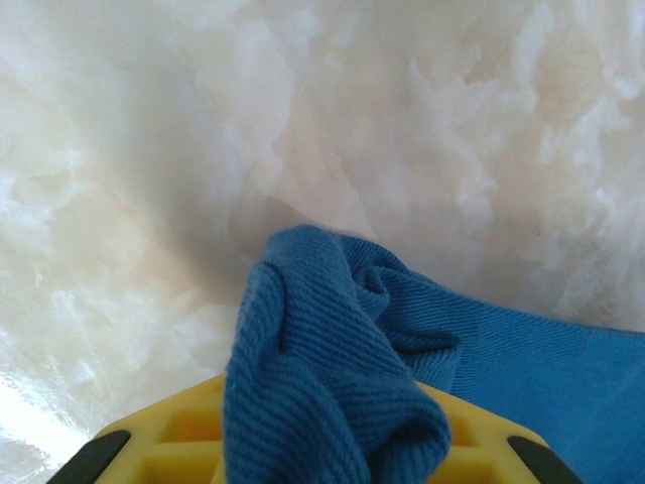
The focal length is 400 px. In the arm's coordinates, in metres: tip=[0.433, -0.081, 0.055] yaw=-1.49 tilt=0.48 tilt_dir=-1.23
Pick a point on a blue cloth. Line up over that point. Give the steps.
Blue cloth: at (339, 325)
Where the gripper would land: (264, 316)
Offset right in the image ≈ -0.003 m
Offset up in the image ≈ 0.025 m (measured in the arm's xy plane; from this camera angle, the point appears below the landing spot)
Image right, in the arm's axes = (cos(yaw), sin(yaw)) = (cos(-1.49), sin(-1.49)) = (0.081, -0.997)
Image up, in the arm's axes = (-sin(yaw), cos(yaw)) = (0.997, 0.081)
Move = offset right × image right + offset up × image up = -0.003 × (0.081, -0.997) + 0.025 × (0.997, 0.081) = (0.025, 0.005) m
Goal = tip + move = (0.433, -0.081) + (0.025, 0.005) = (0.458, -0.076) m
Distance to move = √(0.025² + 0.005²) = 0.025 m
Lined up already (within 0.02 m)? 0.025 ≥ 0.02, so no
